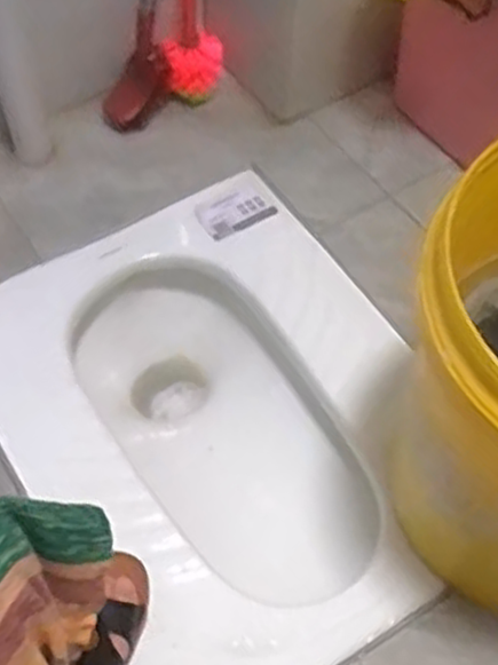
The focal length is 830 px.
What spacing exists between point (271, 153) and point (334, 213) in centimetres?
11.3

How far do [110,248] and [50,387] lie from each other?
0.637ft

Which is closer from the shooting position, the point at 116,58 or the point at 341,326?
the point at 341,326

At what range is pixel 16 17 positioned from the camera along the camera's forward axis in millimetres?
957

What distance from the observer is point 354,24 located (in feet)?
3.332

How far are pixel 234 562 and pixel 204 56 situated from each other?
63.8 cm

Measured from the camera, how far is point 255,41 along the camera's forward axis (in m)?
1.049

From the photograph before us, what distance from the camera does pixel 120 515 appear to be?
796mm

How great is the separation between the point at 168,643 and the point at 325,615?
0.143 metres

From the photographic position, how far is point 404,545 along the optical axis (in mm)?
787

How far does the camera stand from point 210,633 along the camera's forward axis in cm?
73.8

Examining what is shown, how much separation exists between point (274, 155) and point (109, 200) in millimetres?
213

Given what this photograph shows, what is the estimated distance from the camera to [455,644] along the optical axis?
2.430 ft

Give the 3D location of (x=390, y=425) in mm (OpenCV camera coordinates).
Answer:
(141, 92, 839)

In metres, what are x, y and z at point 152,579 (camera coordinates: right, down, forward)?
(-0.089, 0.229, 0.763)

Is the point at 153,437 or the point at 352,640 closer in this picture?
the point at 352,640

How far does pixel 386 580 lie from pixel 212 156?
0.559 metres

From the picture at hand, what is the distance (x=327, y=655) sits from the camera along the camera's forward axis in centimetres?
73.3

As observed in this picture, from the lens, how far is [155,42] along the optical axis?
3.428 feet

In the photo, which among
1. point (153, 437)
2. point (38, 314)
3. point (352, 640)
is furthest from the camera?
point (153, 437)

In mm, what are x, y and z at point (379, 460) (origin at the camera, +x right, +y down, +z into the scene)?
(128, 127, 831)

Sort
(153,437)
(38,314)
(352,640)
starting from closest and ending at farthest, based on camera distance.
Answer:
(352,640) → (38,314) → (153,437)

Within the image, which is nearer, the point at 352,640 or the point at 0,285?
the point at 352,640
